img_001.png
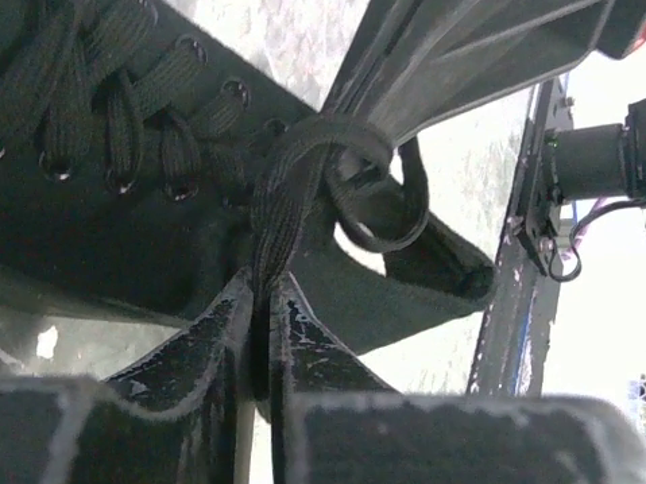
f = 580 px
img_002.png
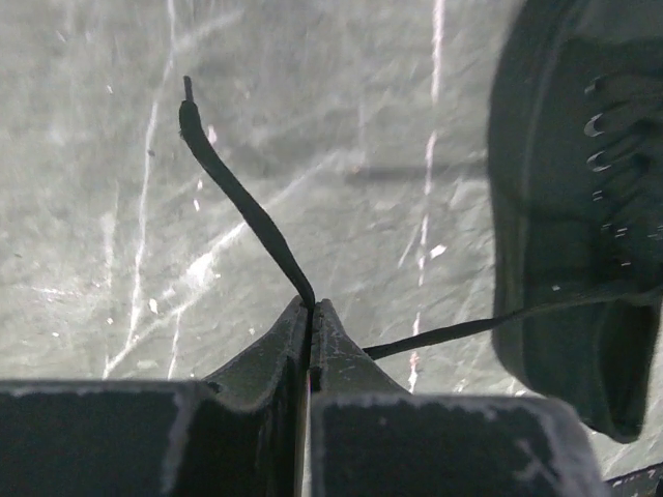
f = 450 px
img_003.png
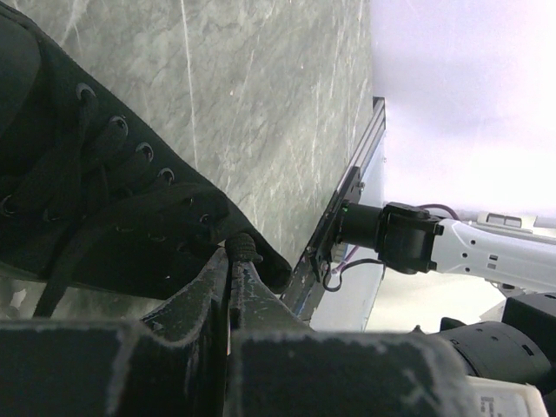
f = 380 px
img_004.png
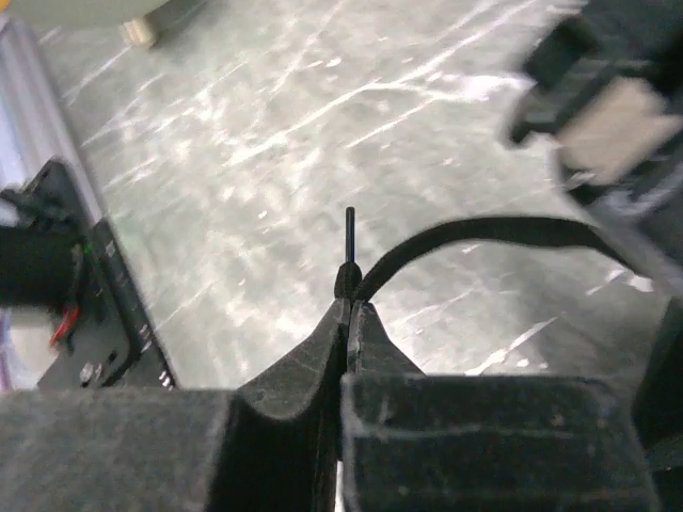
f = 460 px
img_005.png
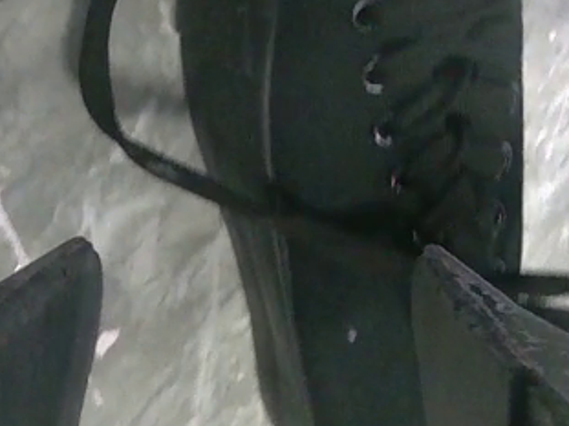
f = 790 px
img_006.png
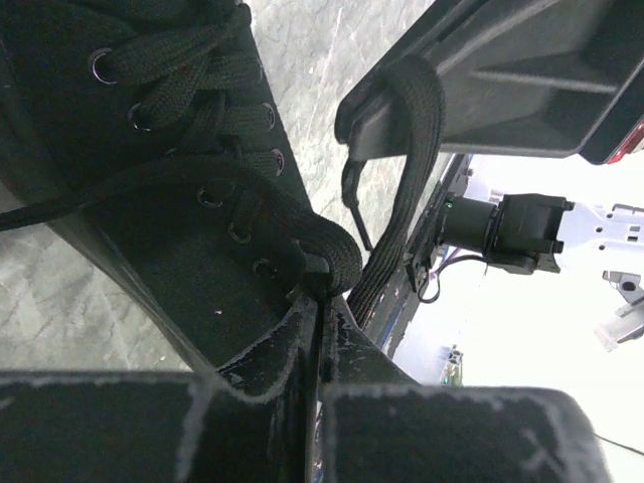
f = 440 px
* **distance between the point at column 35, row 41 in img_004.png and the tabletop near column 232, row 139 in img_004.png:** 30 cm
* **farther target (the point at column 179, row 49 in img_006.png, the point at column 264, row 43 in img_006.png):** the point at column 264, row 43 in img_006.png
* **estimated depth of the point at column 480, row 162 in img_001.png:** 42 cm
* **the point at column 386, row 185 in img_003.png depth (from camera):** 88 cm
